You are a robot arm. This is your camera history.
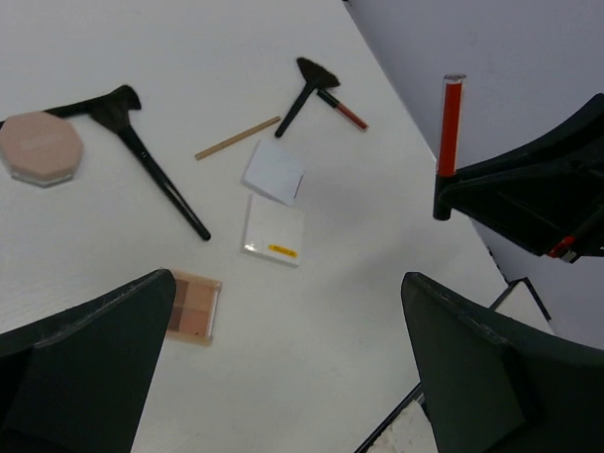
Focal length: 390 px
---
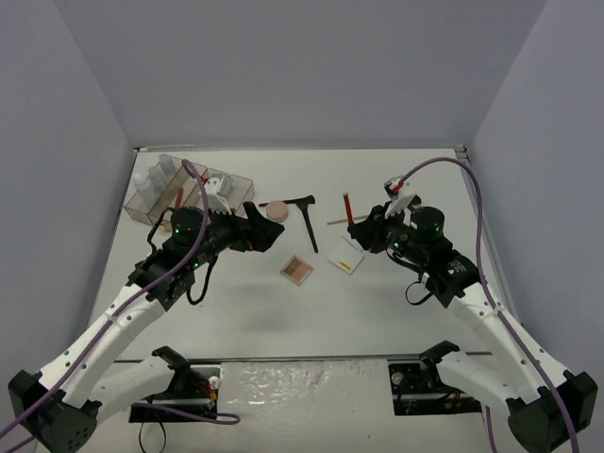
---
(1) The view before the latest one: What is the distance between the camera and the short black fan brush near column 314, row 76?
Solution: 62.5 cm.
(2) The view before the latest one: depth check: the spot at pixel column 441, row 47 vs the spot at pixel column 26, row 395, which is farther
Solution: The spot at pixel column 441, row 47.
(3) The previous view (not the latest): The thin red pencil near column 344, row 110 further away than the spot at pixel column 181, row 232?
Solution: Yes.
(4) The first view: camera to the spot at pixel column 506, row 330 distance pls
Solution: 8.7 cm.
